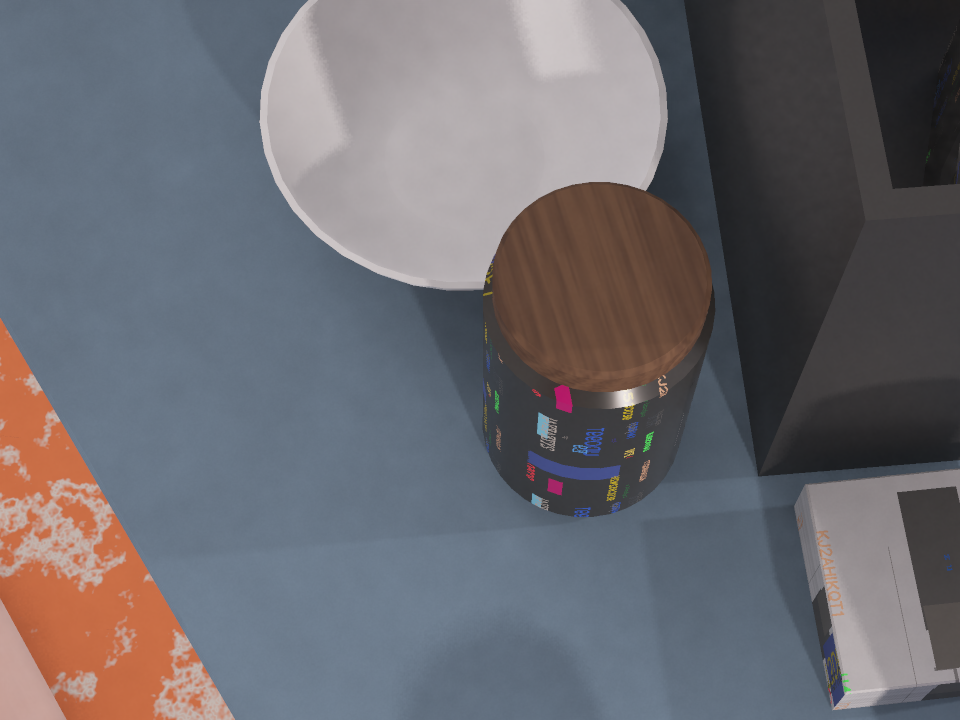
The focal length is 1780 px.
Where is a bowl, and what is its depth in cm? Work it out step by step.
Pixel: (453, 122)
Edges: (263, 144), (663, 144)
Apparent size = 663 - 263 = 400 px
True size: about 16.3 cm
Depth = focal length * true size / apparent size = 1780 * 16.3 / 400 = 72.5 cm
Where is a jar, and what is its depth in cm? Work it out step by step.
Pixel: (593, 346)
Edges: (483, 349), (706, 349)
Apparent size = 706 - 483 = 223 px
True size: about 7.7 cm
Depth = focal length * true size / apparent size = 1780 * 7.7 / 223 = 61.5 cm
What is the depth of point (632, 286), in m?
0.598
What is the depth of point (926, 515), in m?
0.684
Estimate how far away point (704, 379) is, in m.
0.737
